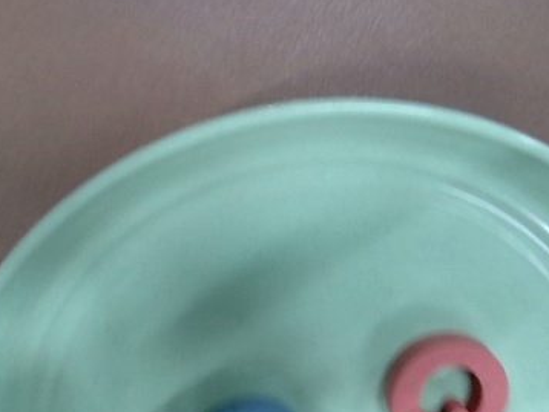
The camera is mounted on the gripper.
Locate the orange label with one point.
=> not found
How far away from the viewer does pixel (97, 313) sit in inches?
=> 6.0 inches
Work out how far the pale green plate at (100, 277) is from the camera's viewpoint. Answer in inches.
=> 5.8 inches
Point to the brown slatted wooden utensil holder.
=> can't see any brown slatted wooden utensil holder
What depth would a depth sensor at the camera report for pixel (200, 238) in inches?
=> 5.9 inches
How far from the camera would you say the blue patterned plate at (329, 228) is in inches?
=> no blue patterned plate in this image
